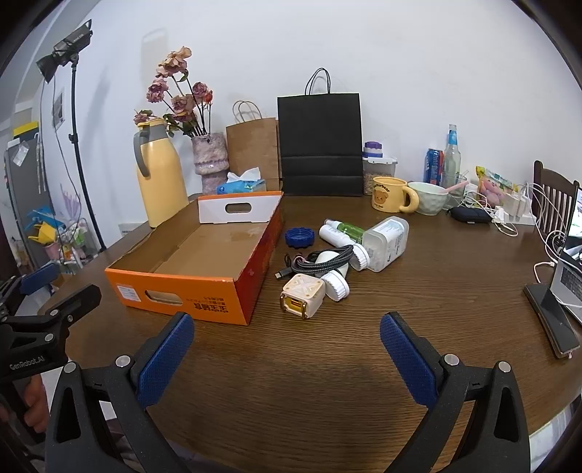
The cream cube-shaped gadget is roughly 4.9 cm across.
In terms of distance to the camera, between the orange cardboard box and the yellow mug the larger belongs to the yellow mug.
